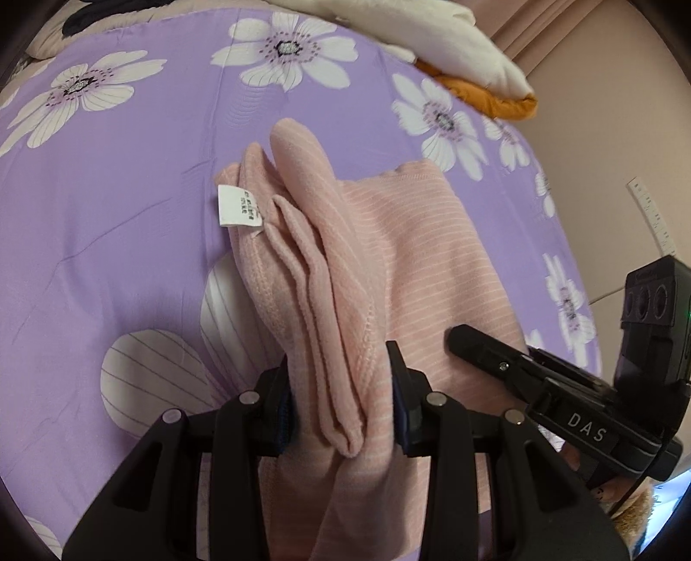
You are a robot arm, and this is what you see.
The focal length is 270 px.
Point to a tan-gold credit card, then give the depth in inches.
No tan-gold credit card in view.
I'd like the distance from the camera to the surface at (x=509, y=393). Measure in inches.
4.9
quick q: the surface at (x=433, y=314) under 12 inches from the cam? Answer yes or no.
Yes.
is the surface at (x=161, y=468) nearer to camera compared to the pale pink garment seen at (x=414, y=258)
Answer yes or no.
Yes.
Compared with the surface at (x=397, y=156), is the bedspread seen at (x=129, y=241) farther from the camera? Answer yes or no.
No.
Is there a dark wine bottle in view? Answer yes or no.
No.
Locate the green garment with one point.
Can't see any green garment.
